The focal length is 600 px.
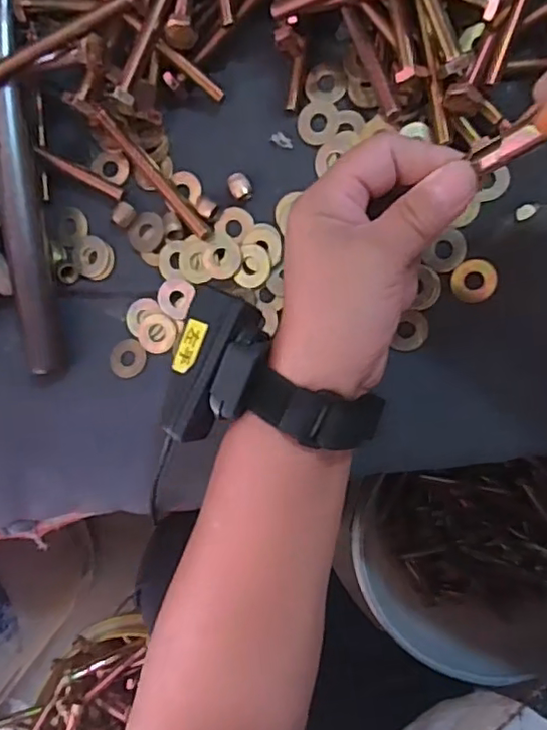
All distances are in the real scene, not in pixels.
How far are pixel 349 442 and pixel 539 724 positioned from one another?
18.3 centimetres

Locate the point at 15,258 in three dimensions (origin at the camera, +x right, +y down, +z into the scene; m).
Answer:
(-0.151, -0.059, 0.375)

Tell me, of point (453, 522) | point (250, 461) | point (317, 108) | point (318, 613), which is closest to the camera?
point (250, 461)

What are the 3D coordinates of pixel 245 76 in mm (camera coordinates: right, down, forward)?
(-14, -166, 376)

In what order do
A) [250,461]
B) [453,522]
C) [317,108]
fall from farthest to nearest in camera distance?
[453,522], [317,108], [250,461]

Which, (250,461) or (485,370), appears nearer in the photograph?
(250,461)

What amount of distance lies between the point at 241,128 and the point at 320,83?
5.2 cm

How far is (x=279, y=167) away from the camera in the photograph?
0.37 m

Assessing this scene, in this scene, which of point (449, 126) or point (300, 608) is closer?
point (300, 608)

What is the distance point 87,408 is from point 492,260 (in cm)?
26.1

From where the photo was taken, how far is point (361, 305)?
0.824ft

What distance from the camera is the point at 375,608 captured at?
567 millimetres

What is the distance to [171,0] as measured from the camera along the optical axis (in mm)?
355

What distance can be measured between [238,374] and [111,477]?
0.558 feet

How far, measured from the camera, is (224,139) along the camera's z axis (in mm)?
374

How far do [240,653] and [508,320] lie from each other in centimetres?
22.5

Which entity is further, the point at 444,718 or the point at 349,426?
the point at 444,718

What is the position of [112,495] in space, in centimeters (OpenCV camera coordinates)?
(-10.3, 8.8, 39.0)

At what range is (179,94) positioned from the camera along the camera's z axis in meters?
0.38

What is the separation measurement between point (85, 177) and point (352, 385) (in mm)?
228

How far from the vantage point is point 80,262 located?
394 mm

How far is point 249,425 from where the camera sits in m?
0.27

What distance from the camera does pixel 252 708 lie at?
276 mm
